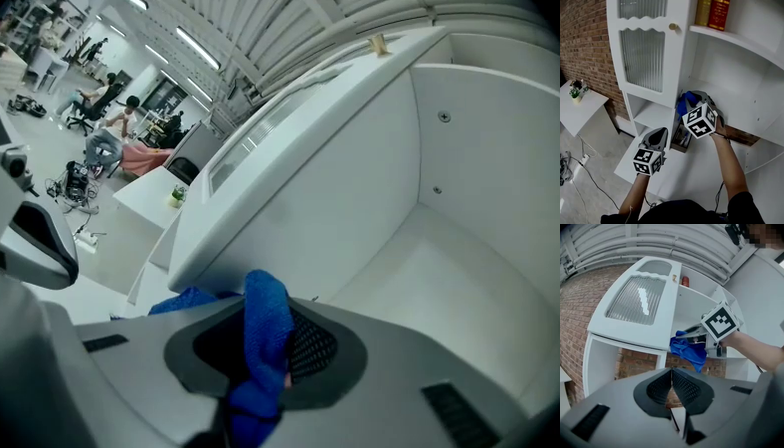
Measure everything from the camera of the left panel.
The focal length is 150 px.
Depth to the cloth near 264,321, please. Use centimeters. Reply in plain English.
The estimated depth of the cloth near 264,321 from the camera is 8.0cm.

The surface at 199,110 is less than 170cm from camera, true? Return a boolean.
False

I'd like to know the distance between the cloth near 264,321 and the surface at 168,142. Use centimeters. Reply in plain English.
The cloth near 264,321 and the surface at 168,142 are 304.2cm apart.

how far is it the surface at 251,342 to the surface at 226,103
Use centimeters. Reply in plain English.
The real-world distance between the surface at 251,342 and the surface at 226,103 is approximately 457.0cm.

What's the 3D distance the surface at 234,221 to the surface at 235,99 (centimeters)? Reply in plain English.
As the crow flies, the surface at 234,221 to the surface at 235,99 is 392.4cm.

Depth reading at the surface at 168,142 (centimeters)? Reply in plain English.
The range from the camera to the surface at 168,142 is 200.0cm.

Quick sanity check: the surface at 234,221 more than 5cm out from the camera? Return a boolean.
True

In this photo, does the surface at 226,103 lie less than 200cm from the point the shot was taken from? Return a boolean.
False

